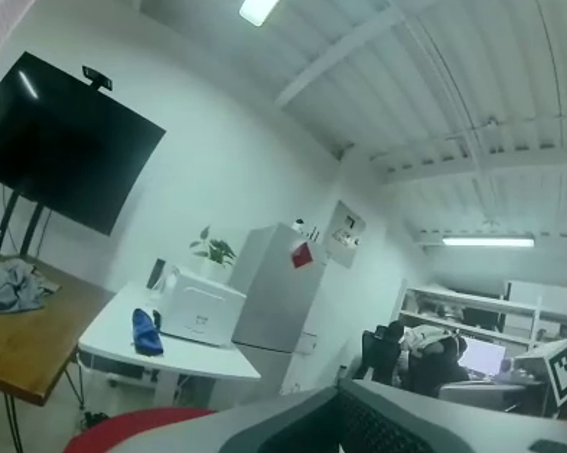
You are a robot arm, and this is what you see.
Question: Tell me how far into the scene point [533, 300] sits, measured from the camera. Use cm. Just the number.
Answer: 239.7

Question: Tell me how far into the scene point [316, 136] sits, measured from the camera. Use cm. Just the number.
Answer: 240.1

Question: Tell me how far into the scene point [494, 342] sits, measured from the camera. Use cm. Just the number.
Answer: 162.7

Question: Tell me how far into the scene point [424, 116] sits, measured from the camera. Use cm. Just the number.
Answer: 165.8

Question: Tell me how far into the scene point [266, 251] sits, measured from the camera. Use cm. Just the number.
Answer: 142.5

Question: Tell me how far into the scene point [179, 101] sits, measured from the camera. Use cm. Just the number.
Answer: 174.7

